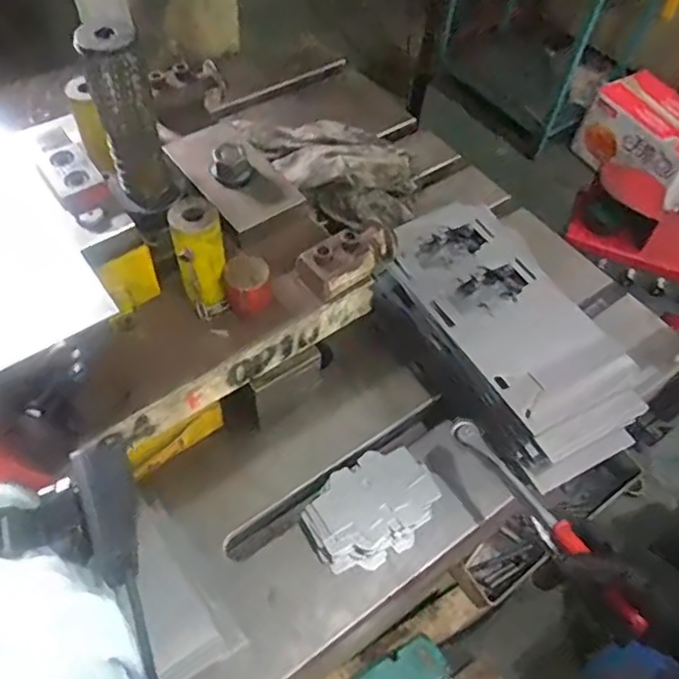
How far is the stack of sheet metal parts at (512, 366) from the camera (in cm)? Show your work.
Opposite edges: (403, 225), (612, 457)
Physical size ≈ 33.4 cm
Size in pixels = √((612 - 403)² + (457 - 225)²) = 312 px
Focal length ≈ 630 px
Depth = focal length · physical size / size in pixels = 630 · 33.4 / 312 = 67.4 cm
